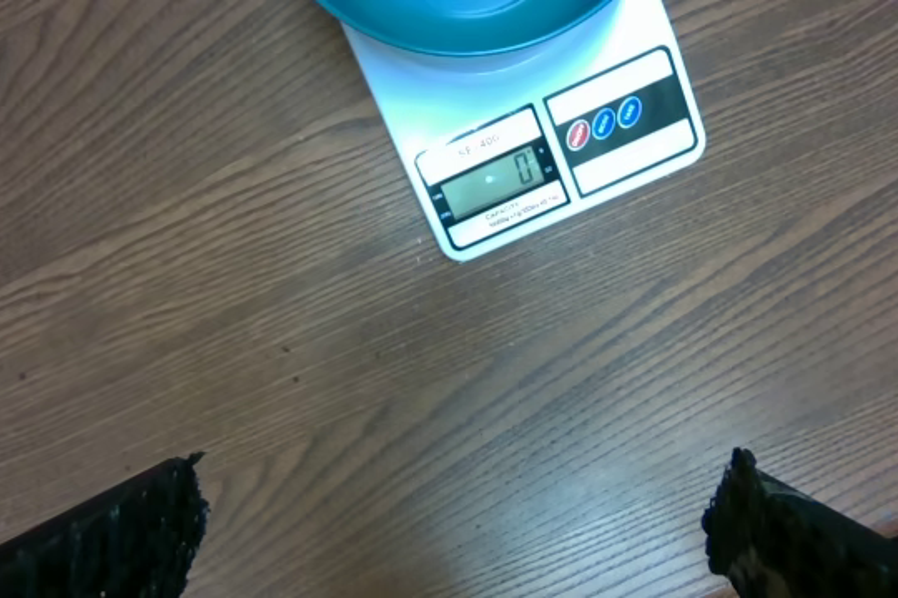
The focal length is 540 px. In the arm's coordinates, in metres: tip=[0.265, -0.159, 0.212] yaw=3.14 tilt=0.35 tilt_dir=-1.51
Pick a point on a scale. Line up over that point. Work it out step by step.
Scale: pixel (541, 127)
Spot straight below the gripper: (474, 319)
Gap right in the picture ≈ 0.035 m
Gap up in the picture ≈ 0.105 m
Picture right, in the arm's axes = (cos(yaw), sin(yaw)) = (cos(3.14), sin(3.14)) = (-1.000, 0.002)
Picture up, in the arm's axes = (-sin(yaw), cos(yaw)) = (-0.002, -1.000)
Move = gap right × picture right + gap up × picture up = 0.035 × (-1.000, 0.002) + 0.105 × (-0.002, -1.000) = (-0.035, -0.105) m
New position = tip + move = (0.265, -0.159) + (-0.035, -0.105) = (0.230, -0.264) m
Length of the move = √((-0.035)² + (-0.105)²) = 0.111 m
Lined up to begin with (within 0.02 m)? 0.111 ≥ 0.02, so no
